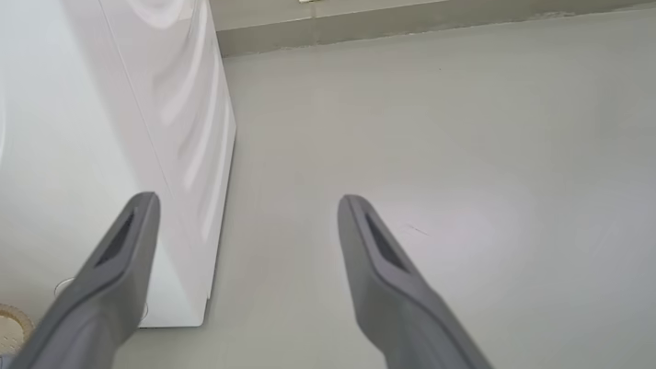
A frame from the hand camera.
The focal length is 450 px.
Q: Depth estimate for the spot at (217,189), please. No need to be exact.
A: 65 cm
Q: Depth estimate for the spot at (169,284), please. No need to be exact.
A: 48 cm
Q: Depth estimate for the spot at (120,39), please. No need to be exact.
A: 34 cm
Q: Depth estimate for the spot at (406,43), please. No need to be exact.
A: 104 cm
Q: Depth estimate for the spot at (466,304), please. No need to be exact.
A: 57 cm
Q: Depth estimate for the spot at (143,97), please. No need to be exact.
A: 39 cm
